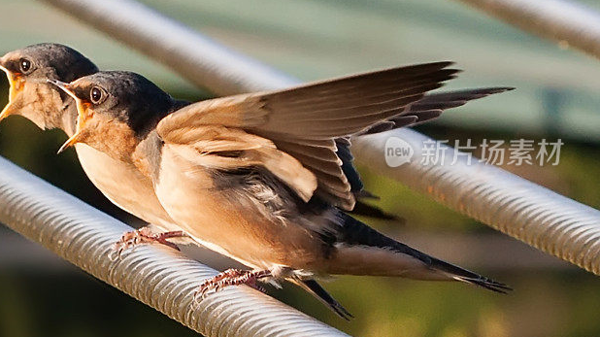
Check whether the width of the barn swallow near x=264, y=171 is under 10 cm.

Yep

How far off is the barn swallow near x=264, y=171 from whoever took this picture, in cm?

Roughly 54.4 cm

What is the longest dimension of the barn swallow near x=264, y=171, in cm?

Roughly 14.5 cm

